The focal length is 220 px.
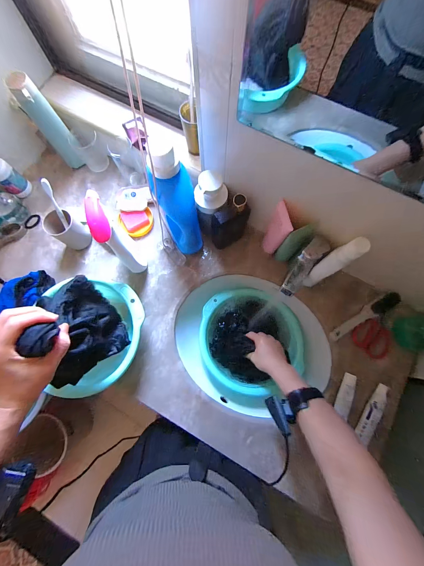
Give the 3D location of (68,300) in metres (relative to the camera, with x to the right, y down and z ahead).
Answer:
(-0.264, 0.032, 0.415)

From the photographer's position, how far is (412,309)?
0.561 metres

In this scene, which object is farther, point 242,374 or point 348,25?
point 348,25

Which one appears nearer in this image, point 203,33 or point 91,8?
point 203,33

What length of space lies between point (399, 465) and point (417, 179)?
2.484 feet

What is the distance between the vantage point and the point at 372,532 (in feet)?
0.813

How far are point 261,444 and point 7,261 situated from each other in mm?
841

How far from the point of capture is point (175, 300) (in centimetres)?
60.5

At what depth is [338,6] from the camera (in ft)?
2.246

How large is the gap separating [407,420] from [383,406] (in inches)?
2.01

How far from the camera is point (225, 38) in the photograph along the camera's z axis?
0.286m

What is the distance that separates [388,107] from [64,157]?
97.8 centimetres

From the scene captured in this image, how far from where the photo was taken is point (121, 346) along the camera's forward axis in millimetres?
499

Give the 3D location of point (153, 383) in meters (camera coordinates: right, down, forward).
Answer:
(-0.144, 0.247, 0.553)

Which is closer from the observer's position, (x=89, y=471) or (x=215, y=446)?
(x=215, y=446)

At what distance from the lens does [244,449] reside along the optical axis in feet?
1.722

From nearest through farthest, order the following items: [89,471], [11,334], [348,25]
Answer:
[11,334] → [348,25] → [89,471]

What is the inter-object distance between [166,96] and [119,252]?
41.1 cm

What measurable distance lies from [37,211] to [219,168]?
563mm

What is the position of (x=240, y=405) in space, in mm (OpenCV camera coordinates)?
(75, 319, 588)

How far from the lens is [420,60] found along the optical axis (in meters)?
0.571

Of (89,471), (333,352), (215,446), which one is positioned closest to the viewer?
(215,446)

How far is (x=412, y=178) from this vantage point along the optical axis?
677mm
